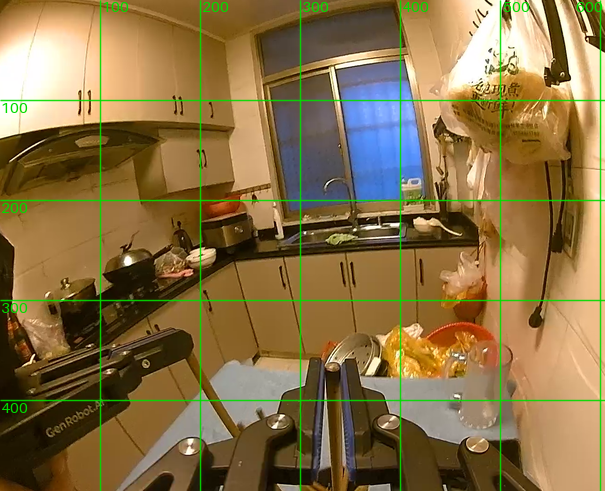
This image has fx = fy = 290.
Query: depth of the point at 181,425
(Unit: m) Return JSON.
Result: {"answer_m": 0.50}
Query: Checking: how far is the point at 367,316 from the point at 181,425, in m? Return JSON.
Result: {"answer_m": 1.24}
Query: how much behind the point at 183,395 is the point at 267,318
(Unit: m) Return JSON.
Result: {"answer_m": 0.60}
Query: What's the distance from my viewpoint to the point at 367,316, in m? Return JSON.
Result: {"answer_m": 1.56}
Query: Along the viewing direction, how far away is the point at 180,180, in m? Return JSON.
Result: {"answer_m": 1.70}
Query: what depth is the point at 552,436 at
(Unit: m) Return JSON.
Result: {"answer_m": 0.31}
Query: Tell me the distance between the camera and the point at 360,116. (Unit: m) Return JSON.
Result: {"answer_m": 1.92}
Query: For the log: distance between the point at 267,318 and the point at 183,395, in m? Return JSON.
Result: {"answer_m": 0.76}
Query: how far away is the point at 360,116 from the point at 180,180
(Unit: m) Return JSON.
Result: {"answer_m": 1.30}
